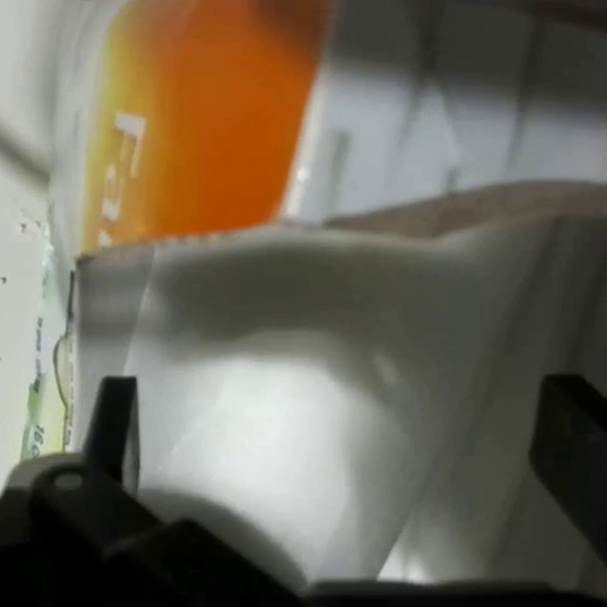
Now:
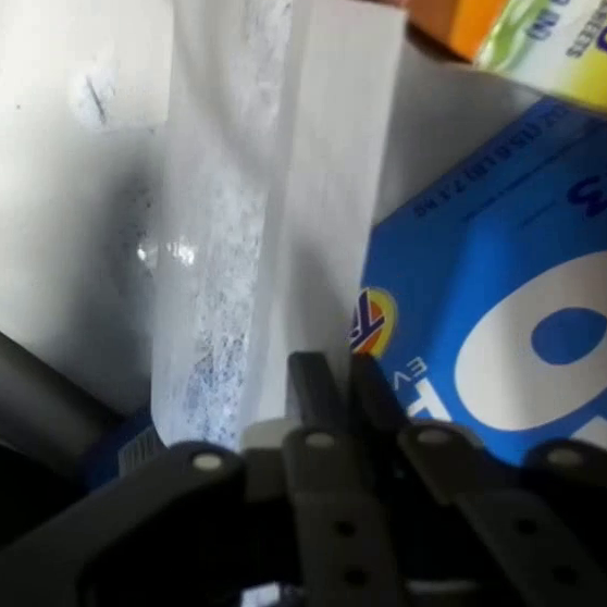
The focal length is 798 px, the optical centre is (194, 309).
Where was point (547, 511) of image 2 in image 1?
on the gripper
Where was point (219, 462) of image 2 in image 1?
on the gripper
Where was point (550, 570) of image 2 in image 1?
on the gripper
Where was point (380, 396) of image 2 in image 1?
on the gripper
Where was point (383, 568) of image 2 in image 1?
on the gripper
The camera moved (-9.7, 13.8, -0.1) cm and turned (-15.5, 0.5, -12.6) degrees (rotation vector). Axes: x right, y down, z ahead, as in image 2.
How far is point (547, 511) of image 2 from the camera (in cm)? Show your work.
Match in image 1: it moves with the camera, so can't triangulate
Estimated depth ≈ 10.1 cm
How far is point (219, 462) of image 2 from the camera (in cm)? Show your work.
Match in image 1: it moves with the camera, so can't triangulate
Estimated depth ≈ 12.1 cm
